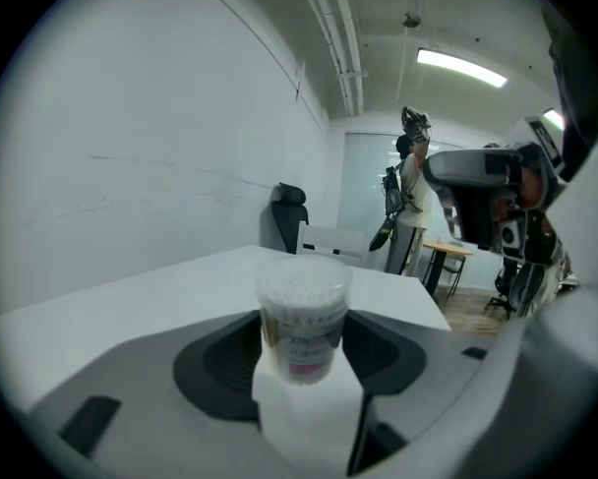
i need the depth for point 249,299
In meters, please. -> 0.248
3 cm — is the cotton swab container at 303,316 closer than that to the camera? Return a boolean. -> False
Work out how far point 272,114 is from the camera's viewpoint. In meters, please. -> 0.901
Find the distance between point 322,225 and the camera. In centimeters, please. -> 248.2
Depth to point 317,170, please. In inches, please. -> 74.8
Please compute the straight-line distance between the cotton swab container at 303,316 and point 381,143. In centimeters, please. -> 275.8
